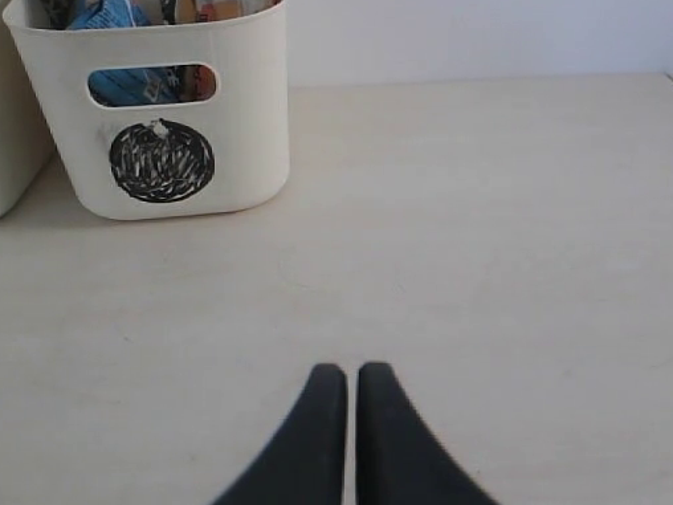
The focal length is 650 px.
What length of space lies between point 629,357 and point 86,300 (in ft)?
1.048

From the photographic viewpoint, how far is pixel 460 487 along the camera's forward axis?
3.05 inches

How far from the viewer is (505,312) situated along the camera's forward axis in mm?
386

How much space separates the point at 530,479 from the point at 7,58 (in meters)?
0.426

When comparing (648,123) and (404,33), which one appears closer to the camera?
(648,123)

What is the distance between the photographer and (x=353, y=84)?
666mm

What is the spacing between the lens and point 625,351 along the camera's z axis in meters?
0.357

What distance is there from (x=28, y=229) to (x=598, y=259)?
0.393 meters

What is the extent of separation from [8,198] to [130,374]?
0.677ft

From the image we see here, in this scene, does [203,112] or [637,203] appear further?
[637,203]

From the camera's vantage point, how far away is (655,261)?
41.8 cm

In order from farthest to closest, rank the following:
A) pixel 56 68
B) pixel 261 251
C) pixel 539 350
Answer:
pixel 261 251 > pixel 56 68 > pixel 539 350

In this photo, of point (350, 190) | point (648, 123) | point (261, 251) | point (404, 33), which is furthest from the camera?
point (404, 33)

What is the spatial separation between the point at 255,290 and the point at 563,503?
21.3cm

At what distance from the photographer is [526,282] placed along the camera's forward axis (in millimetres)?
406

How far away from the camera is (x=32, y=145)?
50.9cm

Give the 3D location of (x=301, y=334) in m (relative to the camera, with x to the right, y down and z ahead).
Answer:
(-0.020, 0.047, 0.379)

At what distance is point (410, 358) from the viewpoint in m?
0.360

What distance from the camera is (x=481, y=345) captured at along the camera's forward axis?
366 mm

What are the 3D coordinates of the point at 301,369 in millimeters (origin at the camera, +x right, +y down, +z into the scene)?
(-19, 63, 357)

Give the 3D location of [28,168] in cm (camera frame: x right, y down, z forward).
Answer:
(-23.3, -6.4, 50.6)

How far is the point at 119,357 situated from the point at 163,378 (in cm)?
3.2

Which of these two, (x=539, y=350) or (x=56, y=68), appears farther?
(x=56, y=68)
